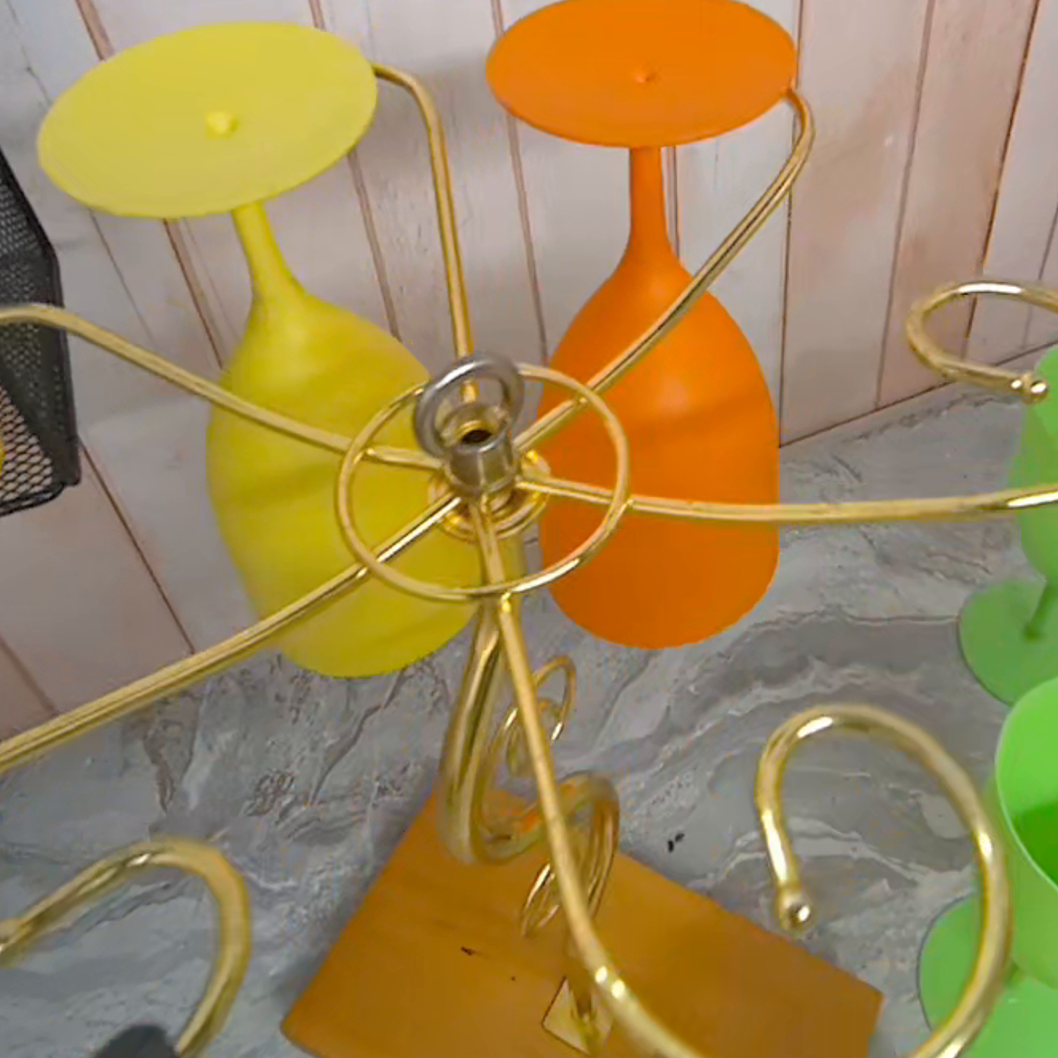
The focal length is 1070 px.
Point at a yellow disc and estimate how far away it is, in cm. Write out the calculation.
Position in the image: (211, 118)
Opposite edges: (43, 167), (371, 73)
Span in the image = √((371 − 43)² + (167 − 73)²) = 341 px
Real span ≈ 7.3 cm
Depth = focal length × real span / span in the image = 1070 × 7.3 / 341 = 22.9 cm
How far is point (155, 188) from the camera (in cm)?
22.6
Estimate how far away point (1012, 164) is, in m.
0.592
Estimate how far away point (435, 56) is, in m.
0.418
